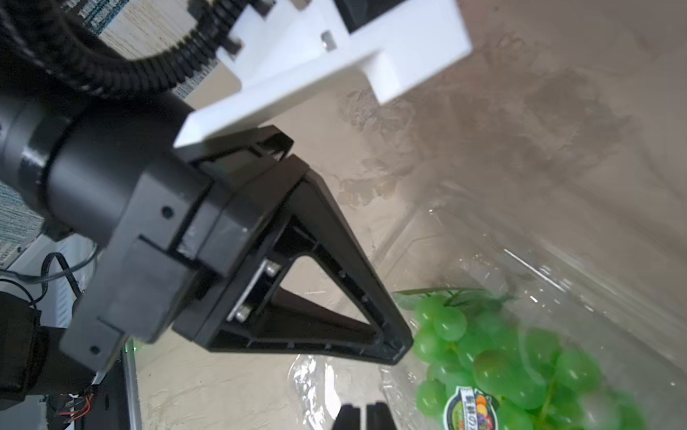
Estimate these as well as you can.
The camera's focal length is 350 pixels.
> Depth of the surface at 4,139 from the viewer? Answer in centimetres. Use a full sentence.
In this image, the depth of the surface at 4,139 is roughly 11.3 centimeters.
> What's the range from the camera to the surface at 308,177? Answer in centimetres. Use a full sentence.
In camera coordinates, the surface at 308,177 has a depth of 13.1 centimeters.
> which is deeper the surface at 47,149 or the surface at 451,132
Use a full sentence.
Looking at the surface at 47,149 and the surface at 451,132, the one further back is the surface at 451,132.
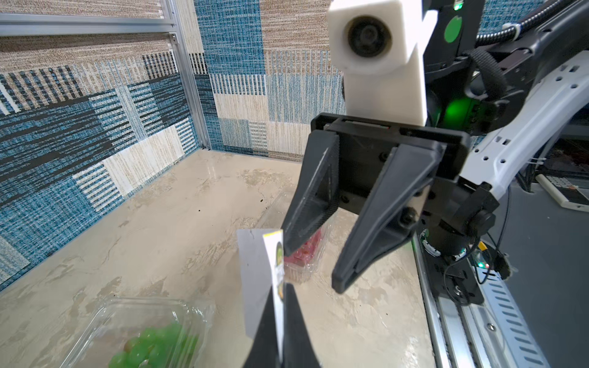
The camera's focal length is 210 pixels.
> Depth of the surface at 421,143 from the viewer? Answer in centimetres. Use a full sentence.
In this image, the depth of the surface at 421,143 is roughly 11.8 centimeters.
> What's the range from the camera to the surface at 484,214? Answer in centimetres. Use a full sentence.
In camera coordinates, the surface at 484,214 has a depth of 28.0 centimeters.
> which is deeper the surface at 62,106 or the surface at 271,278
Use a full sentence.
Looking at the surface at 62,106 and the surface at 271,278, the one further back is the surface at 62,106.
